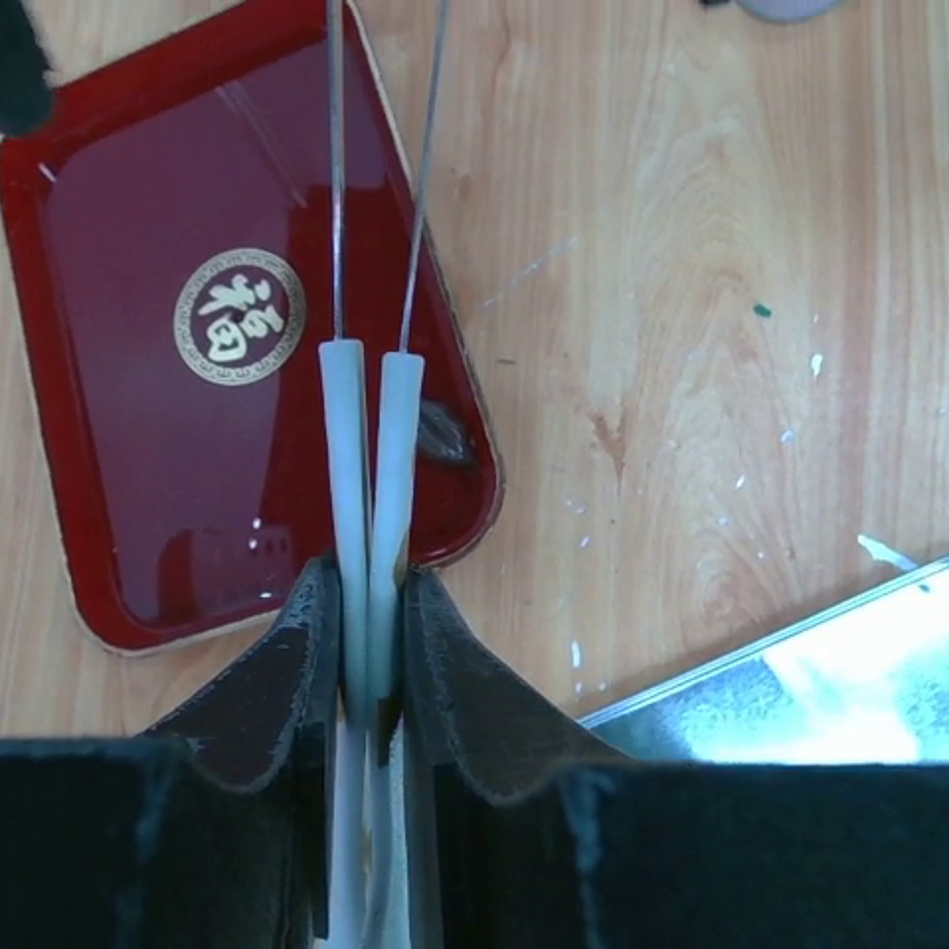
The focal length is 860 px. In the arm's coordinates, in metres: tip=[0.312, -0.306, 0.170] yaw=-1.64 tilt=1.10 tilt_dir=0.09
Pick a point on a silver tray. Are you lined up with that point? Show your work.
Silver tray: pixel (948, 671)
Where the gripper would land if lowered straight down: (511, 612)
Gap right in the image: about 0.134 m
Gap up in the image: about -0.018 m
Image right, in the arm's axes = (cos(yaw), sin(yaw)) = (cos(-1.64), sin(-1.64)) = (-0.069, -0.998)
Image up, in the arm's axes = (-sin(yaw), cos(yaw)) = (0.998, -0.069)
Move = gap right * image right + gap up * image up = 0.134 * (-0.069, -0.998) + (-0.018) * (0.998, -0.069) = (-0.027, -0.132) m
Target = tip + move = (0.312, -0.306) + (-0.027, -0.132) = (0.285, -0.438) m
Length of the move = sqrt((-0.027)^2 + (-0.132)^2) = 0.135 m
Lined up (within 0.02 m)? 0.135 >= 0.02, so no
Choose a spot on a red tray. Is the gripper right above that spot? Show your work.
Red tray: pixel (163, 192)
Where the gripper would land if lowered straight down: (511, 612)
Gap right in the image: about -0.139 m
Gap up in the image: about 0.173 m
Image right, in the arm's axes = (cos(yaw), sin(yaw)) = (cos(-1.64), sin(-1.64)) = (-0.069, -0.998)
Image up, in the arm's axes = (-sin(yaw), cos(yaw)) = (0.998, -0.069)
Move = gap right * image right + gap up * image up = -0.139 * (-0.069, -0.998) + 0.173 * (0.998, -0.069) = (0.182, 0.127) m
Target = tip + move = (0.312, -0.306) + (0.182, 0.127) = (0.494, -0.179) m
Length of the move = sqrt(0.182^2 + 0.127^2) = 0.222 m
Lined up (within 0.02 m)? 0.222 >= 0.02, so no
